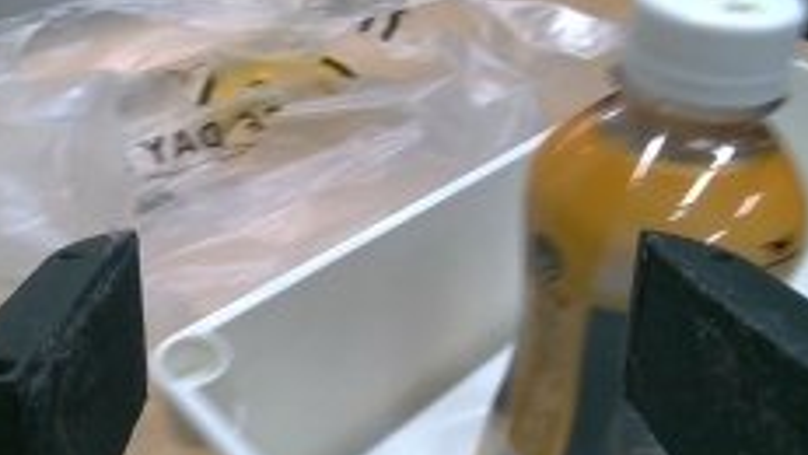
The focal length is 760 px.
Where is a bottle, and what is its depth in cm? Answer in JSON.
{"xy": [666, 159], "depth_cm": 14.8}
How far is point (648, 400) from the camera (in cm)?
9.7
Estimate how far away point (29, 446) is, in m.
0.069
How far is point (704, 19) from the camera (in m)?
0.134
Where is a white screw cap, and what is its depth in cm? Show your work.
Location: (718, 29)
Opposite edges: (635, 18), (791, 55)
Apparent size = sqrt((791 - 635)**2 + (55 - 18)**2) = 160 px
Real size ~ 2.7 cm
Distance = focal length * real size / apparent size = 760 * 2.7 / 160 = 12.8 cm
